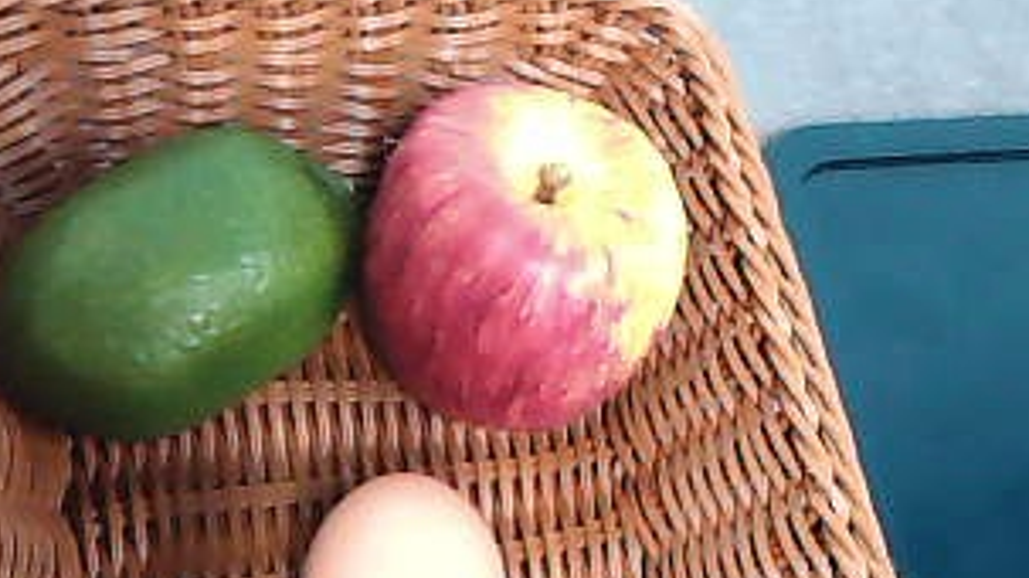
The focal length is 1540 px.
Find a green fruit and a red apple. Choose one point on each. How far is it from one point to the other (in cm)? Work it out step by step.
Green fruit: at (195, 273), depth ≈ 31.0 cm
Red apple: at (524, 243), depth ≈ 31.6 cm
Offset in the image plane ≈ 6.6 cm
Depth offset = 31.6 − 31.0 = 0.6 cm
Straight-line distance = √(offset in the image plane² + depth offset²) = √(6.6² + 0.6²) = 6.6 cm
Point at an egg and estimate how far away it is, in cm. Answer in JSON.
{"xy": [405, 572], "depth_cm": 31.4}
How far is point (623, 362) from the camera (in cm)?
33.8
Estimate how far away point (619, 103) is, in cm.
38.3
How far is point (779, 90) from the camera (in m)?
0.457
